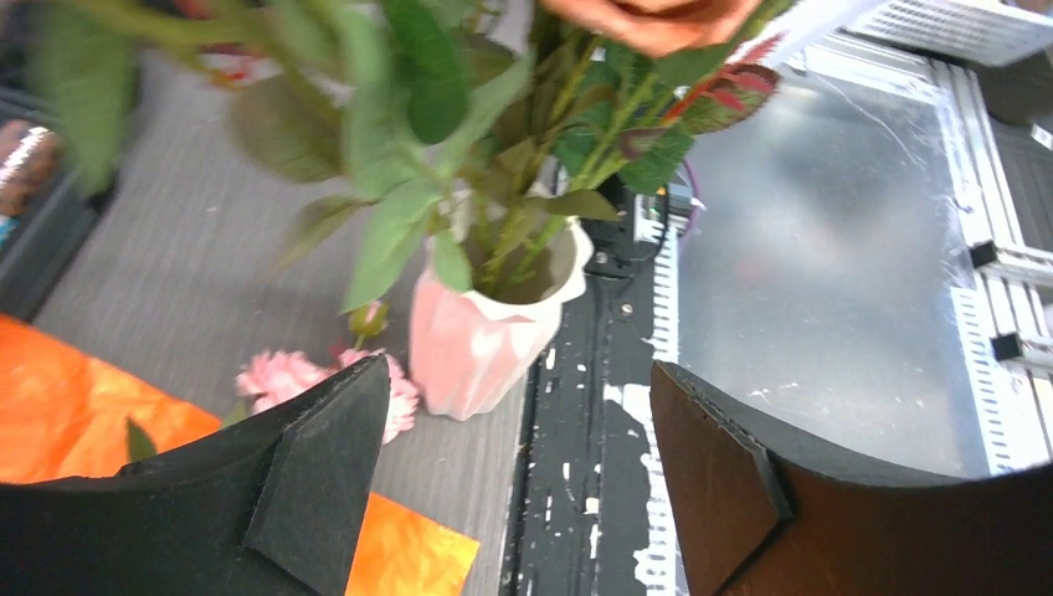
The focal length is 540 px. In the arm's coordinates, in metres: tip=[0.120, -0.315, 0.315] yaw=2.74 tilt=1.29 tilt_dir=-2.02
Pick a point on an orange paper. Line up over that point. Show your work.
Orange paper: at (71, 396)
Spot straight below the gripper: (446, 475)
Error right in the picture: about -0.256 m
Error up in the picture: about 0.040 m
Picture right, in the arm's axes = (cos(yaw), sin(yaw)) = (cos(2.74), sin(2.74)) = (-0.920, 0.391)
Picture up, in the arm's axes = (-sin(yaw), cos(yaw)) = (-0.391, -0.920)
Move = error right * picture right + error up * picture up = -0.256 * (-0.920, 0.391) + 0.040 * (-0.391, -0.920) = (0.220, -0.137) m
Goal = tip + move = (0.120, -0.315) + (0.220, -0.137) = (0.340, -0.452) m
Length of the move = sqrt(0.220^2 + (-0.137)^2) = 0.259 m
Lined up before the move (within 0.02 m)? 0.259 >= 0.02, so no
